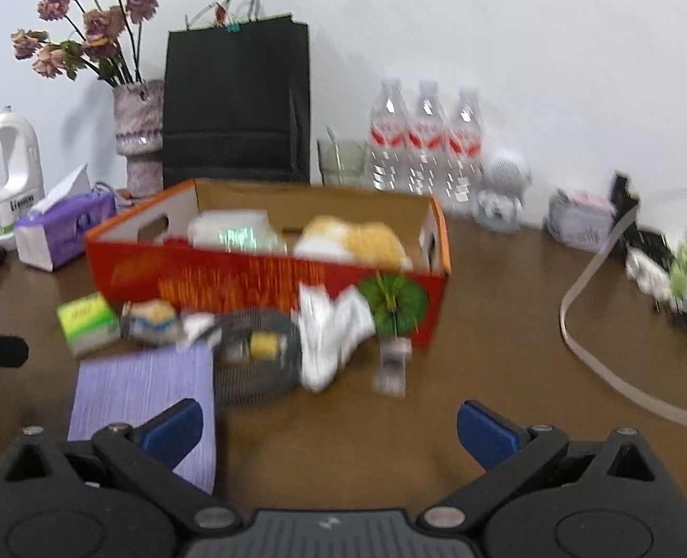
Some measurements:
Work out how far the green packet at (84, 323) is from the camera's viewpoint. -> 11.0 inches
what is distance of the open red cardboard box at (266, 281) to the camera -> 11.7 inches
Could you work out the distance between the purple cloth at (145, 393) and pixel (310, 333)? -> 4.4 inches
